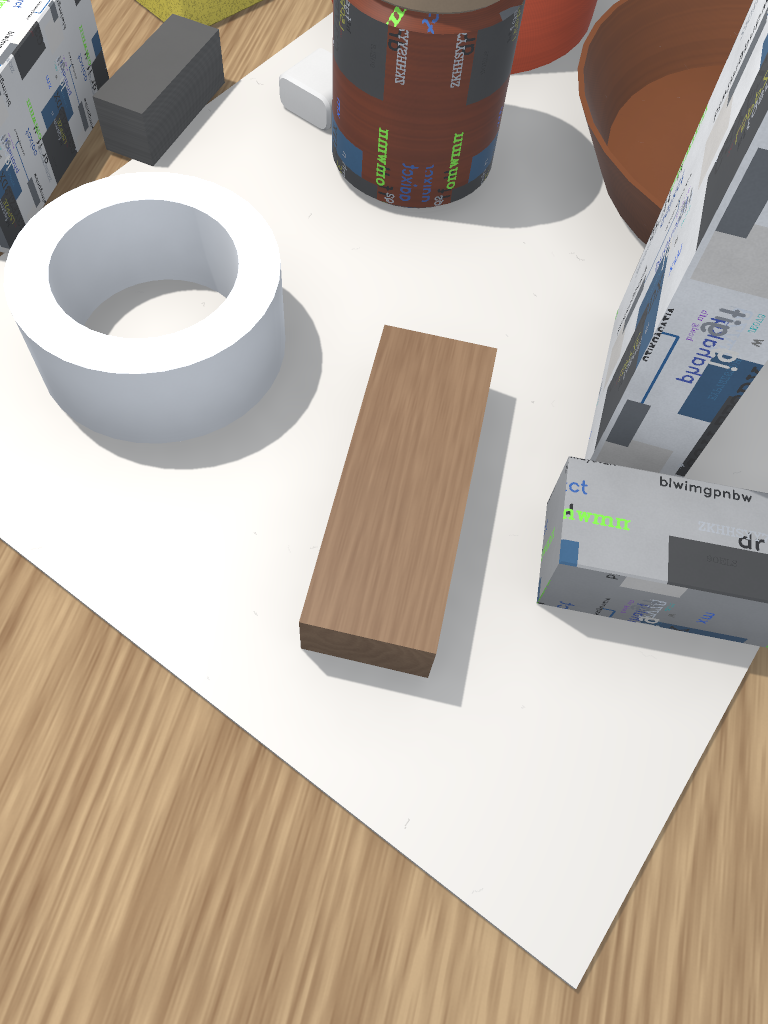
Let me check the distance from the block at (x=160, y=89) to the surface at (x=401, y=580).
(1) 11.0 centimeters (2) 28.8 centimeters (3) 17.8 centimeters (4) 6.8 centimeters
(2) 28.8 centimeters
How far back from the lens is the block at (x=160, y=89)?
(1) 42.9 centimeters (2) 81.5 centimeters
(1) 42.9 centimeters
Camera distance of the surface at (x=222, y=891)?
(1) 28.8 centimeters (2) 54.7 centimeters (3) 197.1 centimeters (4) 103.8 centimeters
(1) 28.8 centimeters
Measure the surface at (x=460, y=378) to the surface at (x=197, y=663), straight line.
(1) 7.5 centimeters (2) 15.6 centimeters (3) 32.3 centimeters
(2) 15.6 centimeters
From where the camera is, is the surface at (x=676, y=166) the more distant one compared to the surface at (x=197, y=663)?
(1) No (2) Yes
(2) Yes
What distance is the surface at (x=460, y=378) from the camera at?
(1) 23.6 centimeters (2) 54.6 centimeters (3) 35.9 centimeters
(3) 35.9 centimeters
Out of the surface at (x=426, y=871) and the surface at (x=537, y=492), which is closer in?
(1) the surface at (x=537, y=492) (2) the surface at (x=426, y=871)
(2) the surface at (x=426, y=871)
